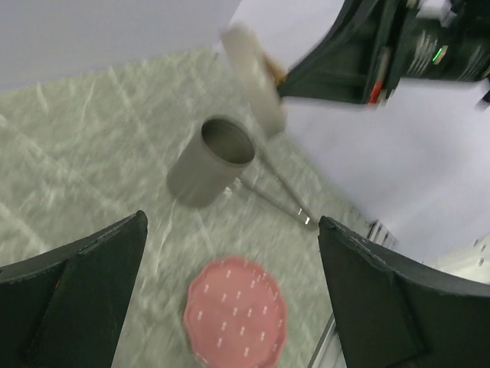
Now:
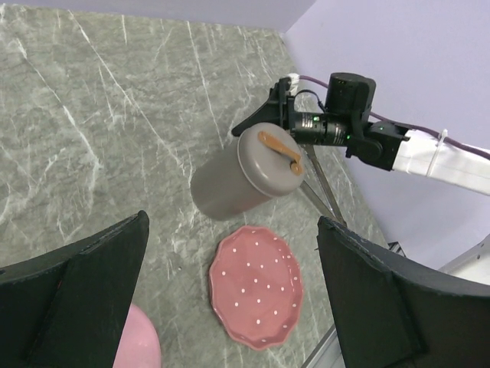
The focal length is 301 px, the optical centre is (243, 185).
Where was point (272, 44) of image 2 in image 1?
[205, 60]
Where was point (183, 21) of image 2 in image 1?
[105, 68]
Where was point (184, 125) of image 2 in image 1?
[128, 176]
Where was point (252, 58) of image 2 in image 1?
[187, 83]
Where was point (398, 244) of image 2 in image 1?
[379, 221]
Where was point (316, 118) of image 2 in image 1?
moved
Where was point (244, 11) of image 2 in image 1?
[167, 39]
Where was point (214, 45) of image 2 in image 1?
[144, 83]
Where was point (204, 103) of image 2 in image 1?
[145, 147]
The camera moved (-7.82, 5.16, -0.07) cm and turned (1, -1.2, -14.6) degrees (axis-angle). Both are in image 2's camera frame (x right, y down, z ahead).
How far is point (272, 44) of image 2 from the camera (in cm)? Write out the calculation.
Match in image 1: (205, 60)
Lens distortion: small
Corrected for the turn = (205, 60) rotated by (-1, 1.2, 14.6) degrees = (243, 62)
Shift in x = 243 - 272 = -29 px
Pixels from centre = 243 - 243 = 0 px
Depth = (focal length * move right - pixels from centre * move ahead) / shift = (301 * (-7.82) - 0 * (-0.07)) / (-29) = (-2353.82 - 0) / (-29) = -2353.82 / (-29) = 81.2 cm
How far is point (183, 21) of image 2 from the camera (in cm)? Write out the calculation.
Match in image 1: (105, 68)
Lens distortion: small
Corrected for the turn = (105, 68) rotated by (-1, 1.2, 14.6) degrees = (146, 45)
Shift in x = 146 - 183 = -37 px
Pixels from centre = 146 - 243 = -97 px
Depth = (focal length * move right - pixels from centre * move ahead) / shift = (301 * (-7.82) - (-97) * (-0.07)) / (-37) = (-2353.82 - 6.79) / (-37) = -2360.61 / (-37) = 63.8 cm
